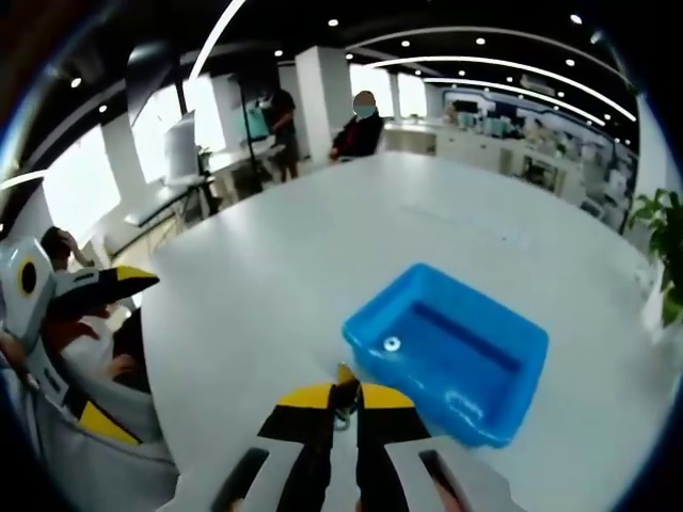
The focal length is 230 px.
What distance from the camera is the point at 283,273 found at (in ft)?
1.130

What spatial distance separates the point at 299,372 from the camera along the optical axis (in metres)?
0.215

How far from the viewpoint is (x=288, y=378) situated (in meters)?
0.211

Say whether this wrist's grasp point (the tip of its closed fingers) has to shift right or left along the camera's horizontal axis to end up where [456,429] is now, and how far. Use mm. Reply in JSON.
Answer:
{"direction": "right", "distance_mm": 90}

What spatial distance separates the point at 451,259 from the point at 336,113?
376.5 centimetres

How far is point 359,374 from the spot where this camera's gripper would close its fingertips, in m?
0.092

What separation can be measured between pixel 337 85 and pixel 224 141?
2.160 metres

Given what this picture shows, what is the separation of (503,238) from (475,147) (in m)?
2.157

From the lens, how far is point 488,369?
7.25 inches

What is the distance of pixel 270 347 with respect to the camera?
24.2 cm

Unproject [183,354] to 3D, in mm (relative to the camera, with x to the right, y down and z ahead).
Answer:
(-218, 113, 234)

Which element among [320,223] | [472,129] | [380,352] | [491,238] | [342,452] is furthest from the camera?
[472,129]

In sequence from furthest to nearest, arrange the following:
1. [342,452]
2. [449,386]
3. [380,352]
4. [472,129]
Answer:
[472,129]
[380,352]
[449,386]
[342,452]

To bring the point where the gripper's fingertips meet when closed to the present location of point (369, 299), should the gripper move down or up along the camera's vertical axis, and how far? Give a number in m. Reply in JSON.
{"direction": "up", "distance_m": 0.026}

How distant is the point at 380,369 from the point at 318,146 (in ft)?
13.120

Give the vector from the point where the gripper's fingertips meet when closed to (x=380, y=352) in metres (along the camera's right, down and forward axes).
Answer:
(0.033, 0.022, 0.096)

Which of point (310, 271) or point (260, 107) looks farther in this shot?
point (260, 107)

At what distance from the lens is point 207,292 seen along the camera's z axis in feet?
1.075

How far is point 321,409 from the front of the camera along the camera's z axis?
0.252 feet

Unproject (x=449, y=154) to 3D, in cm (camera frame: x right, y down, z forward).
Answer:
(116.3, -129.7, 206.4)

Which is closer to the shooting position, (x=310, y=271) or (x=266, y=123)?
(x=310, y=271)

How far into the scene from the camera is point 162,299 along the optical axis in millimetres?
325

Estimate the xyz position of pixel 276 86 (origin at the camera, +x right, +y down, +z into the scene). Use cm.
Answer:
(-48.7, -133.0, 117.2)

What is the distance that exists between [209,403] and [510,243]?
53.0cm

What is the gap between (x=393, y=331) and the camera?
23.9 cm

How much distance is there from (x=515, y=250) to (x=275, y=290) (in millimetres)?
421
